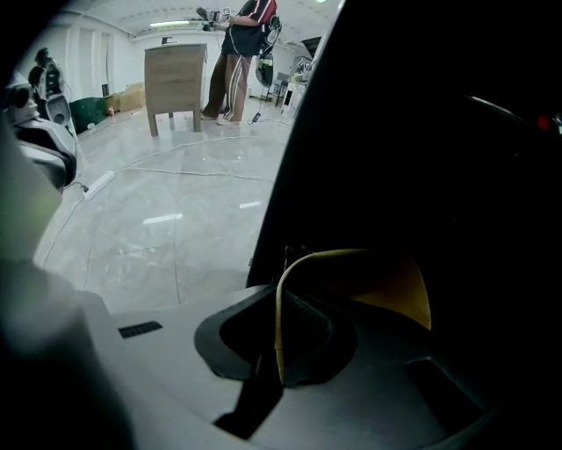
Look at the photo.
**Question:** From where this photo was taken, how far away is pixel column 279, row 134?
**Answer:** Estimated at 132.1cm.

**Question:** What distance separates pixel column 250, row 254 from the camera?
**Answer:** The depth is 43.7cm.

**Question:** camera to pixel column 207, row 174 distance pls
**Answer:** The depth is 62.0cm.

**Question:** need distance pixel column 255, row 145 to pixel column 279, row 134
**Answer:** Close to 52.7cm.

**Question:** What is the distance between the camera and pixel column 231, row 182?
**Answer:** The depth is 62.8cm.

